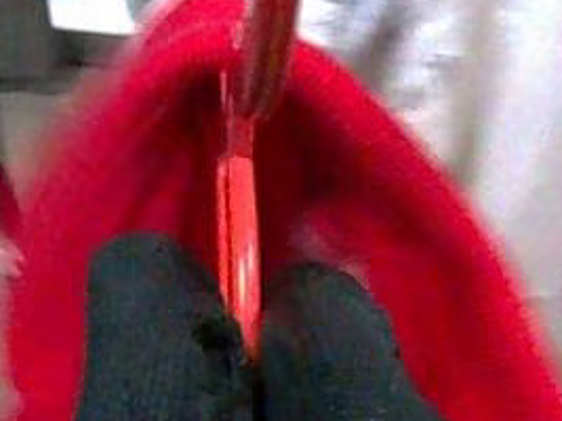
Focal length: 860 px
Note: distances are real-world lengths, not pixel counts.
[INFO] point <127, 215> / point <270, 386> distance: 58 mm
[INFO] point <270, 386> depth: 74 mm
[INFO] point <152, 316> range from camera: 74 mm
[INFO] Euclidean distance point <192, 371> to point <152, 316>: 8 mm
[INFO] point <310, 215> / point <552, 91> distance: 378 mm
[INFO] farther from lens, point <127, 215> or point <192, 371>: Point <127, 215>
